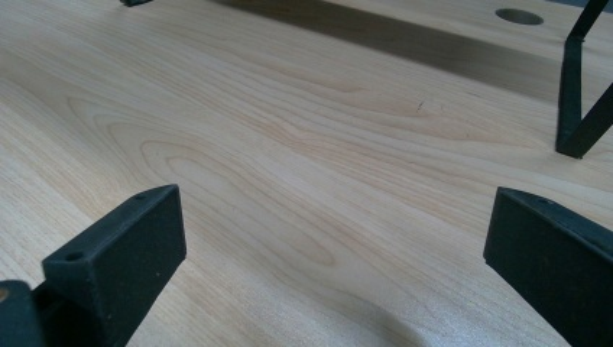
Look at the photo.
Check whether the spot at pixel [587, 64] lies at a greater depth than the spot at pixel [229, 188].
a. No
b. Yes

b

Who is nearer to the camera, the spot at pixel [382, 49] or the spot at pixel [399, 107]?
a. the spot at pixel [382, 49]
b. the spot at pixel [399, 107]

b

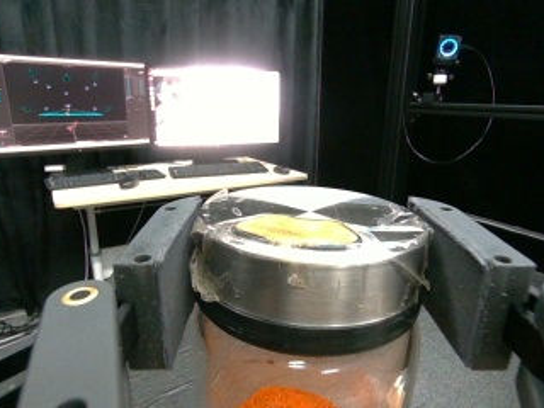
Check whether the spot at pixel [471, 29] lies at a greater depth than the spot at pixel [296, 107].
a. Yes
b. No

b

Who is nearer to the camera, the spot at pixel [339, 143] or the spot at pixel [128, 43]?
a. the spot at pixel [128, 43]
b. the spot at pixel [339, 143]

b

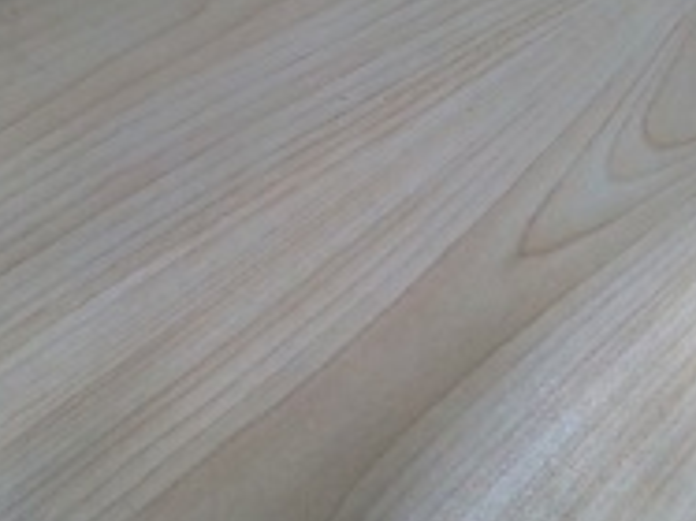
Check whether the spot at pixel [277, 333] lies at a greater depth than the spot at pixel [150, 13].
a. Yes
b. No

b

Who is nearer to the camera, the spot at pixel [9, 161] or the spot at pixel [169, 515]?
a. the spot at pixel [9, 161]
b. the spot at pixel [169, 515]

b

